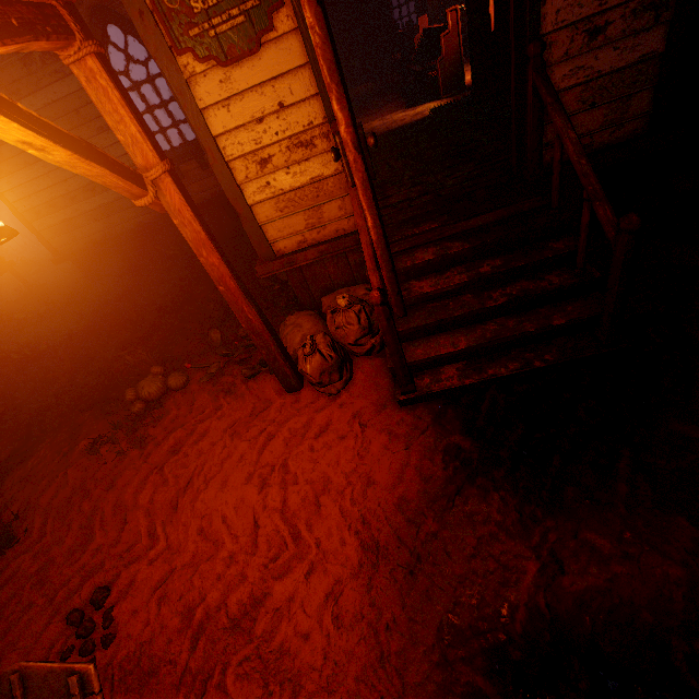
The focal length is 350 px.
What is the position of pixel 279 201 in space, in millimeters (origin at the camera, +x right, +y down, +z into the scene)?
(-715, -1501, 3545)

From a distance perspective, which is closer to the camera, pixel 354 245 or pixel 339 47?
pixel 354 245

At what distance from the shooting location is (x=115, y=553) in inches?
117

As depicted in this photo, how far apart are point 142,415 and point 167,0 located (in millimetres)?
3890

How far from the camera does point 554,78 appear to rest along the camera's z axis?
2941mm

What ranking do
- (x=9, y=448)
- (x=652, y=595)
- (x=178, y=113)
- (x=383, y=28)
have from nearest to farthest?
(x=652, y=595)
(x=9, y=448)
(x=383, y=28)
(x=178, y=113)

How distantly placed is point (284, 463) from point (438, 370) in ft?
5.25

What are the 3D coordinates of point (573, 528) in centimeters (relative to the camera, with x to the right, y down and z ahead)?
(134, 107, 209)

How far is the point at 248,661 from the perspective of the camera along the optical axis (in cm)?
212

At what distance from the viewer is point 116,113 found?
81.8 inches

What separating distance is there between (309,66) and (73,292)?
8.84m

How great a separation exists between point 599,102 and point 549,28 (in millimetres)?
775

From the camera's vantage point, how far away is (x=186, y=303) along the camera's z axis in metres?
6.29

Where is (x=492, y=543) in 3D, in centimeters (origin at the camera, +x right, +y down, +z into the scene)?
(88, 120, 216)

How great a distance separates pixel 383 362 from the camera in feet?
11.8

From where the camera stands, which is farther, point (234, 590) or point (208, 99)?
point (208, 99)

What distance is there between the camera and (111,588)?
9.02ft

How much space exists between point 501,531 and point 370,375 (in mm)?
1768

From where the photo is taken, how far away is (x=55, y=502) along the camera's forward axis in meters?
3.66

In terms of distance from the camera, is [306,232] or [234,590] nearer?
[234,590]

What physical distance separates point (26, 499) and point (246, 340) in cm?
296

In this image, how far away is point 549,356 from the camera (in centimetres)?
286

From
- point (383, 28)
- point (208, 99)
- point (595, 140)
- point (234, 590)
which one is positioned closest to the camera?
point (234, 590)
